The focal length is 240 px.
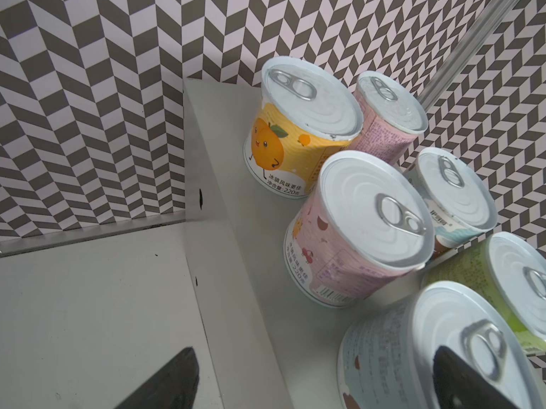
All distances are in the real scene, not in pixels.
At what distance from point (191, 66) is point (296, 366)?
1.159ft

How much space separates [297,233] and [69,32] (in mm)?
312

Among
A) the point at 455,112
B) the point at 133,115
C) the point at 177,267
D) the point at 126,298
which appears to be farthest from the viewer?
the point at 455,112

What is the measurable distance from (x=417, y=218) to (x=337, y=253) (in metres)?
0.058

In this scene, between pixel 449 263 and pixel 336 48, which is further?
pixel 336 48

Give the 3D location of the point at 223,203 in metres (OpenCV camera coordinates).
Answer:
(-0.032, 0.001, 0.172)

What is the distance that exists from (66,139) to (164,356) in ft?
1.060

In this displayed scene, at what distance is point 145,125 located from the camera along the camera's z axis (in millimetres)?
389

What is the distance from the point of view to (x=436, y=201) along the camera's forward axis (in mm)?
147

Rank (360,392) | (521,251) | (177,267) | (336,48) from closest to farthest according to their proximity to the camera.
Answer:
1. (360,392)
2. (521,251)
3. (336,48)
4. (177,267)

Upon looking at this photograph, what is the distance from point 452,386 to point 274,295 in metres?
0.098

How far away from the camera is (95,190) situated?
0.446 metres

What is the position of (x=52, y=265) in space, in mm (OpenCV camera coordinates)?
(-351, 96, 441)

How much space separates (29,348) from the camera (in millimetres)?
376

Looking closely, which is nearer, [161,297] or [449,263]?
[449,263]

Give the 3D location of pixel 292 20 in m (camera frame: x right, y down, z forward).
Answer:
(0.032, -0.233, 0.342)

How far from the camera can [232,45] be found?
343 millimetres

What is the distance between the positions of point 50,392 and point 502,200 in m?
0.877

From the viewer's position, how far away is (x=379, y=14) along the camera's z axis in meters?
0.375

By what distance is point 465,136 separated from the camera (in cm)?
53.0

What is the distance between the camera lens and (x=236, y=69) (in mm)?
368

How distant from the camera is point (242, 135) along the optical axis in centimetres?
21.1

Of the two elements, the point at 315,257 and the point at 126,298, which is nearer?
the point at 315,257
